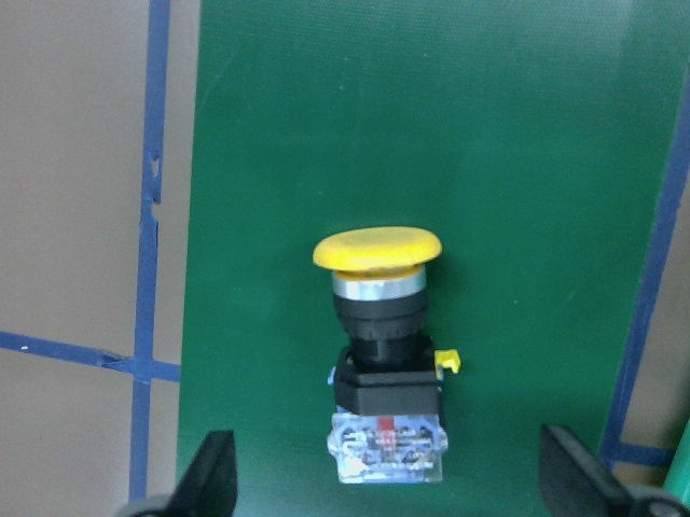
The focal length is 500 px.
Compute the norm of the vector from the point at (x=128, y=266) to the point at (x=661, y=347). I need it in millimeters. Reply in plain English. Measured in 3D, the distance from the point at (x=128, y=266) to the point at (x=661, y=347) is 259 millimetres.
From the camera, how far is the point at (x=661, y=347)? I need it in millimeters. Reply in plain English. The camera's distance to the point at (x=661, y=347) comes out to 229 millimetres.
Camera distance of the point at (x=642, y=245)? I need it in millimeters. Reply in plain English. The point at (x=642, y=245) sits 156 millimetres from the camera.
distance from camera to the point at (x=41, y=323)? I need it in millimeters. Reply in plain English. The distance between the lens and the point at (x=41, y=323) is 267 millimetres.
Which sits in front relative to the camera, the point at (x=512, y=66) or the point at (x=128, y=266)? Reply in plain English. Between the point at (x=512, y=66) and the point at (x=128, y=266), the one that comes first in depth is the point at (x=512, y=66).
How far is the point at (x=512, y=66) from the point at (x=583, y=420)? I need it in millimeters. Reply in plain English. The 3D distance between the point at (x=512, y=66) and the point at (x=583, y=420) comes to 118 millimetres.
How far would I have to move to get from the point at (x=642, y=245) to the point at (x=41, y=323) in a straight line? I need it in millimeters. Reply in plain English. The distance separating the point at (x=642, y=245) and the point at (x=41, y=323) is roughly 281 millimetres.
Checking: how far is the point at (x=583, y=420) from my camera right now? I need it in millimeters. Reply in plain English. The distance from the camera to the point at (x=583, y=420) is 168 millimetres.
